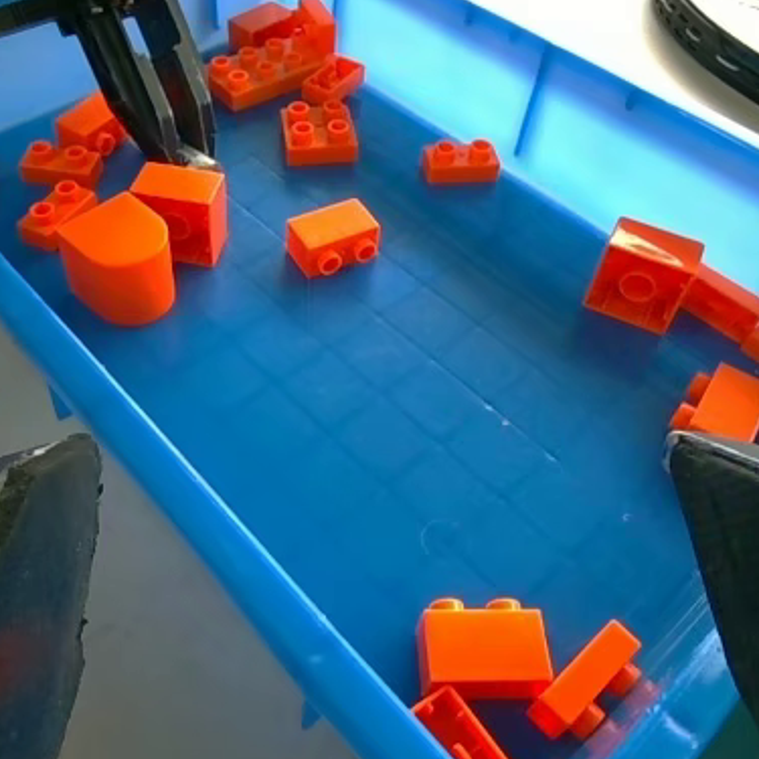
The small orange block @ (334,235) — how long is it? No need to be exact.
34 mm
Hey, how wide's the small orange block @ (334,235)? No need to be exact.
23 mm
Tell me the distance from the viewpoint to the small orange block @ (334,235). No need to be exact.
292 mm
